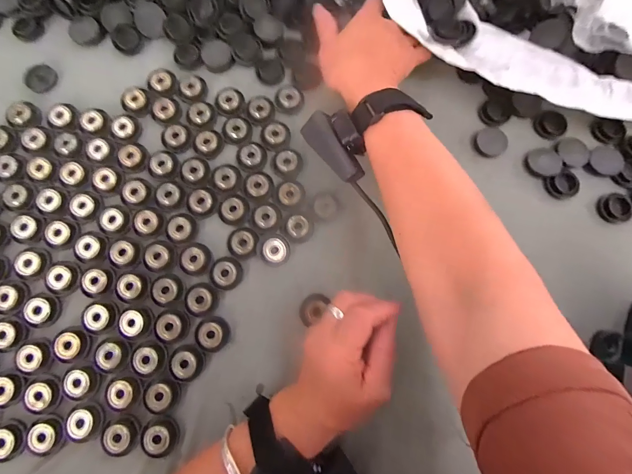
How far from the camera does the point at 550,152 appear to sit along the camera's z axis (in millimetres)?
346

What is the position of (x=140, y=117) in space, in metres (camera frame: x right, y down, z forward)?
(-0.191, -0.130, 0.329)

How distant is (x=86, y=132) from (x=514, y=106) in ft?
1.510

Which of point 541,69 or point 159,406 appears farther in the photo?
point 541,69

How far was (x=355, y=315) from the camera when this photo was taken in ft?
0.768

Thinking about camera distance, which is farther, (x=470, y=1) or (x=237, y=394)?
(x=470, y=1)

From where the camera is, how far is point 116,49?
1.100ft

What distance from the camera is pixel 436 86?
344mm

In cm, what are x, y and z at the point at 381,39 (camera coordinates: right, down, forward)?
(6.3, -19.2, 30.2)

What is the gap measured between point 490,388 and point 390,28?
0.321 m

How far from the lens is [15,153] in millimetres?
313

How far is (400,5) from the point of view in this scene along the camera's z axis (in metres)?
0.301

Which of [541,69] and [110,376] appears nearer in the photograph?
[110,376]

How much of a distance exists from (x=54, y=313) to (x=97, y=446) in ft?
0.415

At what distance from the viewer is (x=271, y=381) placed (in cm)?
29.6

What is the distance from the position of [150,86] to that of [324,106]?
0.629 ft

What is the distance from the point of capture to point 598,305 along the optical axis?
330 mm

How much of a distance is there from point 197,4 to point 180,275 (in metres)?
0.298

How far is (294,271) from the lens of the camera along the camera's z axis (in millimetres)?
315

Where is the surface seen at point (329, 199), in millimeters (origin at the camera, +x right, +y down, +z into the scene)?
(13, -39, 324)

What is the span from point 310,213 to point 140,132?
203 millimetres
